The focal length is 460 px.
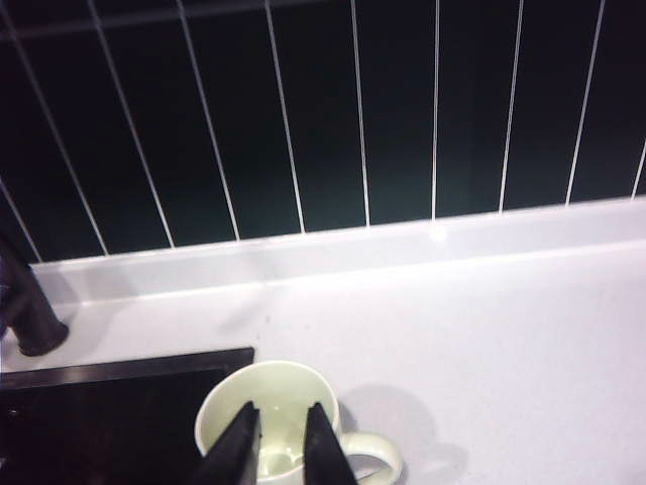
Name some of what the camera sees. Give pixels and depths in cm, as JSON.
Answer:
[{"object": "cream dimpled mug", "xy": [271, 419], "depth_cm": 33.0}, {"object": "black sink", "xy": [111, 414], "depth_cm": 41.4}]

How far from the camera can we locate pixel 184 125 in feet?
1.53

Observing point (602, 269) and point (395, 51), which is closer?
point (395, 51)

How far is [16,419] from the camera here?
42.1 centimetres

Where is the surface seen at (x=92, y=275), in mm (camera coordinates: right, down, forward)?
(-278, 40, 542)

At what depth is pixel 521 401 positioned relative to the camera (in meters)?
0.38

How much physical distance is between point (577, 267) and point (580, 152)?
0.424 ft

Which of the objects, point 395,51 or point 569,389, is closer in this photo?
point 569,389

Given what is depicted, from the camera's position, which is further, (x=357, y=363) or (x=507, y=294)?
(x=507, y=294)

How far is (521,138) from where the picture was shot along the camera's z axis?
49.8 cm

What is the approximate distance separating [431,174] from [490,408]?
251 mm

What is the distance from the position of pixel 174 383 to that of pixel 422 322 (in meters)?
0.25

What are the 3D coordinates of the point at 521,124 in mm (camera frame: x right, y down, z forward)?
(204, -123, 490)

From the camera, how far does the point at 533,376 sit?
0.40 m

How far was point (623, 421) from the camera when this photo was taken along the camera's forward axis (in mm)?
358

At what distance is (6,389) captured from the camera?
1.450 feet

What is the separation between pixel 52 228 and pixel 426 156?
42.6 centimetres

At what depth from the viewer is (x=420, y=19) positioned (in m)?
0.43
